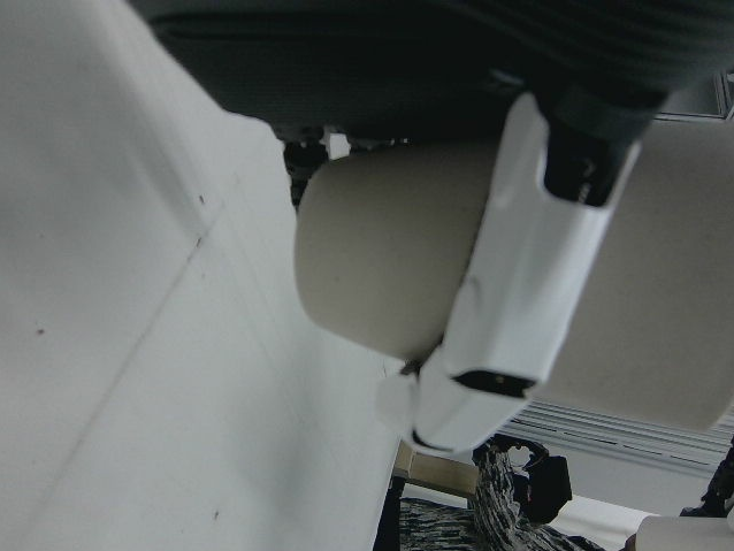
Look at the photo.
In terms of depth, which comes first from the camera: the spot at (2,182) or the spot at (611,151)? The nearer one is the spot at (611,151).
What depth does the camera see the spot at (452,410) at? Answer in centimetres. Roughly 10 centimetres.
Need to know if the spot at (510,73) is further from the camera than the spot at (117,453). no
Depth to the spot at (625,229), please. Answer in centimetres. It's 9 centimetres away.
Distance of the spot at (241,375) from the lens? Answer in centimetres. Maybe 44 centimetres.
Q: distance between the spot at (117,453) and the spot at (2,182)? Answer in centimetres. Somewhere around 17 centimetres.
